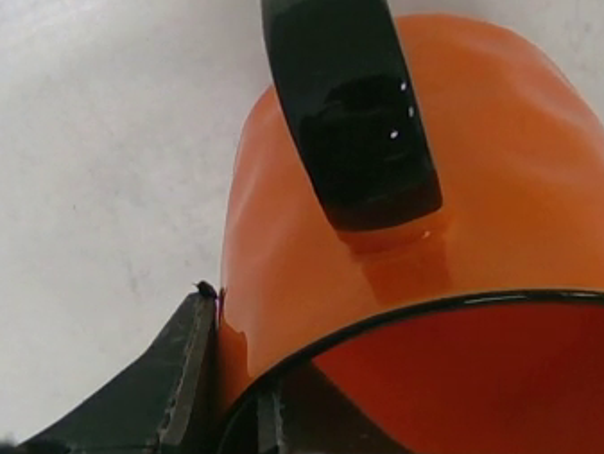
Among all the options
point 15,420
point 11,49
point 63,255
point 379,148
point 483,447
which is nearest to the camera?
point 379,148

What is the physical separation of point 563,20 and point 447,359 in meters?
0.10

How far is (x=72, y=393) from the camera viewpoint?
0.26m

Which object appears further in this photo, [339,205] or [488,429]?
[488,429]

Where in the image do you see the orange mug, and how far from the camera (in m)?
(502, 209), 0.107 m

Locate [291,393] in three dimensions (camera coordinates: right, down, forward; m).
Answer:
(-0.002, 0.022, 0.093)

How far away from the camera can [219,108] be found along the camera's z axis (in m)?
0.21

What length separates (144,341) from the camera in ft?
0.82

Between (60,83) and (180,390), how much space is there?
139mm

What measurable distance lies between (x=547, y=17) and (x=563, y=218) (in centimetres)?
11.1

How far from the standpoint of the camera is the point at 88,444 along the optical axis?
7.4 centimetres

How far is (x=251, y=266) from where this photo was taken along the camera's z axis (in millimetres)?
116

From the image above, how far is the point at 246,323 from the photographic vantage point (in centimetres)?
10.9

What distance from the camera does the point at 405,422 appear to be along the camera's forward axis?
0.544 feet

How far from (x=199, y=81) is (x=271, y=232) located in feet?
0.33

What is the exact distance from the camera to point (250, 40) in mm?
200

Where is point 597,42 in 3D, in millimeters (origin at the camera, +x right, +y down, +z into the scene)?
(83, -52, 202)

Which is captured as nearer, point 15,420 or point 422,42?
point 422,42
